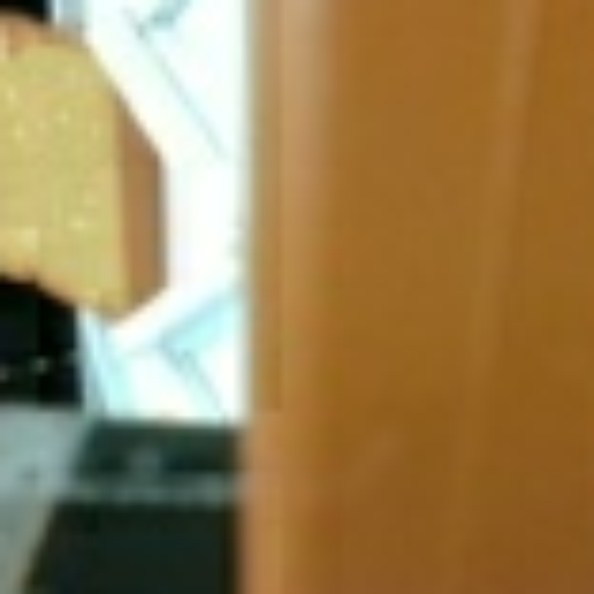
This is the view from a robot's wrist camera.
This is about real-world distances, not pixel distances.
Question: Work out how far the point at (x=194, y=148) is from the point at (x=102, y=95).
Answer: Approx. 4.1 centimeters.

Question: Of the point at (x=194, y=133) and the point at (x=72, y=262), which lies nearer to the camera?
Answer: The point at (x=194, y=133).

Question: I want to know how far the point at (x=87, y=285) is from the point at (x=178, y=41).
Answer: Approx. 7.4 centimeters.

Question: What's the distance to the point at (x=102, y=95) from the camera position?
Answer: Approx. 30.3 centimeters.

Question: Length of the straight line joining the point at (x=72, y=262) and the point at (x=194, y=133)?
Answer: Approx. 6.5 centimeters.

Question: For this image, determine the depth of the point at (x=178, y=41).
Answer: Approx. 28.2 centimeters.

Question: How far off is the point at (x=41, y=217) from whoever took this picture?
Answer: Approx. 33.0 centimeters.

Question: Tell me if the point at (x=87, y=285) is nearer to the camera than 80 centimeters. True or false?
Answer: True.

